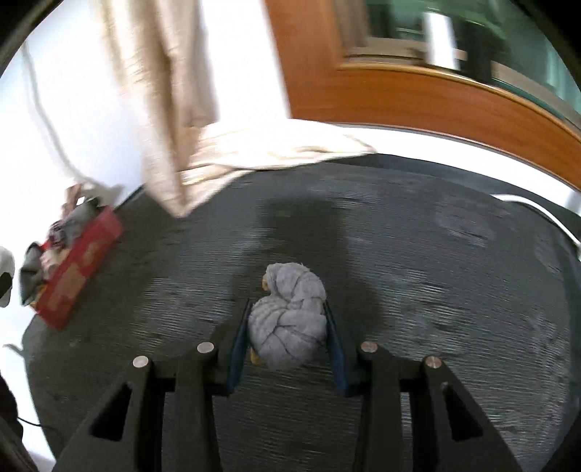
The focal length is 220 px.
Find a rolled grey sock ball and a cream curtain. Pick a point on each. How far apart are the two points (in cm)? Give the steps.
Rolled grey sock ball: at (291, 320), depth: about 10.0 cm
Cream curtain: at (174, 109), depth: about 27.2 cm
Difference across the image: about 30.9 cm
Depth difference = 27.2 - 10.0 = 17.2 cm
Total distance = sqrt(difference across the image^2 + depth difference^2) = sqrt(30.9^2 + 17.2^2) = 35.4 cm
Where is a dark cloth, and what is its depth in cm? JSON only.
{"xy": [418, 261], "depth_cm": 18.2}
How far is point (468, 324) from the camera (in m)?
0.128
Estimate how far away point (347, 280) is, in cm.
18.7
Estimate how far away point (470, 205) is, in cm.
21.2
